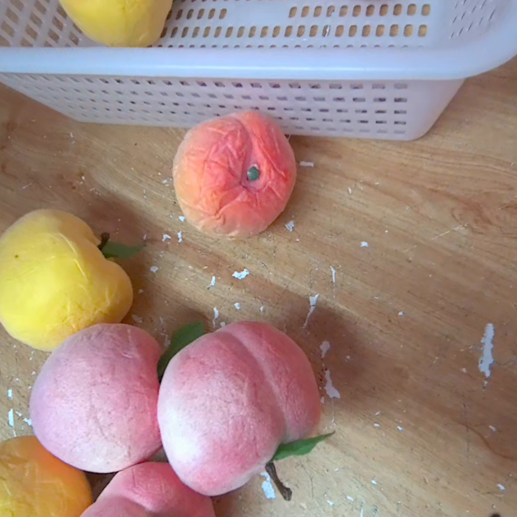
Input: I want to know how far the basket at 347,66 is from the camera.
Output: Roughly 17.1 centimeters from the viewpoint.
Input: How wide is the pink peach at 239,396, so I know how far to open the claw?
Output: That'd be about 7.7 centimeters.
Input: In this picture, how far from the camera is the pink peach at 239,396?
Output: Roughly 18.2 centimeters.
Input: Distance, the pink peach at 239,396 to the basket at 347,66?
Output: The distance is about 13.6 centimeters.
